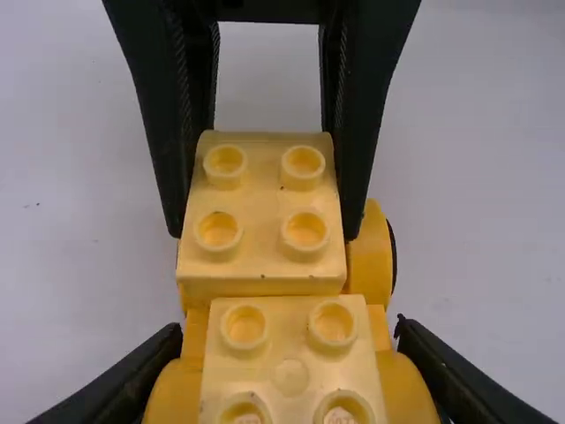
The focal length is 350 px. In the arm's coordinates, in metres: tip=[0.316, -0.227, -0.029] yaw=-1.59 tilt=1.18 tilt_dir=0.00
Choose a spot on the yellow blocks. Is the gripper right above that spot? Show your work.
Yellow blocks: at (291, 375)
Where the gripper would land: (291, 340)
Error right in the image ≈ 0.001 m
Error up in the image ≈ -0.018 m
Image right, in the arm's axes = (cos(yaw), sin(yaw)) = (cos(-1.59), sin(-1.59)) = (-0.019, -1.000)
Image up, in the arm's axes = (-sin(yaw), cos(yaw)) = (1.000, -0.019)
Move = error right × image right + error up × image up = 0.001 × (-0.019, -1.000) + (-0.018) × (1.000, -0.019) = (-0.018, -0.001) m
Target = tip + move = (0.316, -0.227) + (-0.018, -0.001) = (0.298, -0.228) m
Length of the move = √((-0.018)² + (-0.001)²) = 0.018 m
Lined up (within 0.02 m)? 0.018 < 0.02, so yes
